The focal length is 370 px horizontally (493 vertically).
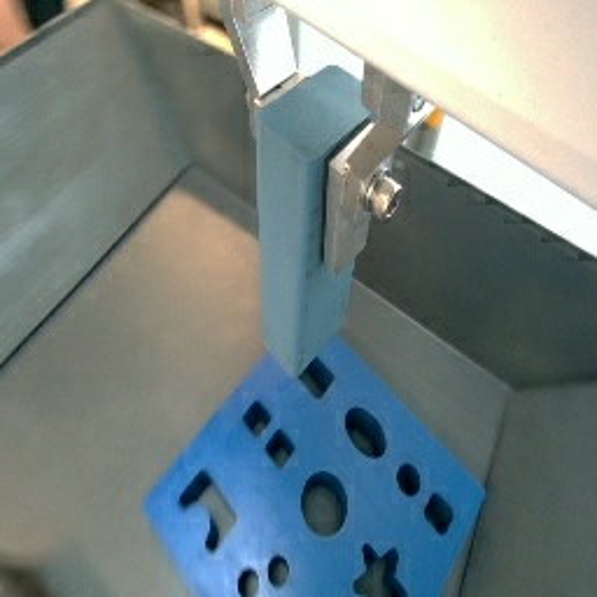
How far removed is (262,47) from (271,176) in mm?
30

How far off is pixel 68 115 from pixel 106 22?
0.348 feet

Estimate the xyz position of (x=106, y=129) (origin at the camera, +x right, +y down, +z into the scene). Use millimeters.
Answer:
(-253, -173, 492)

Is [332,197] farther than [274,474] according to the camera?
No

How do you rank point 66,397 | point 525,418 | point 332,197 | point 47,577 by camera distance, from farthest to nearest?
point 66,397 > point 525,418 > point 47,577 > point 332,197

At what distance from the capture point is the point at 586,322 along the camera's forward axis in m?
0.353

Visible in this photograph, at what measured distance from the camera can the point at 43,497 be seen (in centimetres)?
37.9

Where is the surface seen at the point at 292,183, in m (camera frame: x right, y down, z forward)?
(0.000, -0.028, 0.119)

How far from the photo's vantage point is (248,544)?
0.319m

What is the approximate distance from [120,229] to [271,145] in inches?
18.63

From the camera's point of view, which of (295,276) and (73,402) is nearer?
(295,276)

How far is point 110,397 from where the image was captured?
42.5 cm

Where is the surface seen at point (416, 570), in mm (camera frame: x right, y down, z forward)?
(108, 177, 312)

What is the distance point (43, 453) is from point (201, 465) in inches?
7.68

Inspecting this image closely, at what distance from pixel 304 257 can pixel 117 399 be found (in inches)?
14.60

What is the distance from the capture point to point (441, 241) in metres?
0.406

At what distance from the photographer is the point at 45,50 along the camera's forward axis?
430 millimetres

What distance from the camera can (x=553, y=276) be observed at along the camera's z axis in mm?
352

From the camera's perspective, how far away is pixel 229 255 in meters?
0.515

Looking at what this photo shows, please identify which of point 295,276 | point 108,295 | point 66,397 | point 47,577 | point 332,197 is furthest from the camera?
point 108,295

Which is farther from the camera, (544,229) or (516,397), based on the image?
(516,397)

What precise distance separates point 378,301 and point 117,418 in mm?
339

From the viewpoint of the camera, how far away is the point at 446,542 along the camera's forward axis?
0.322 m
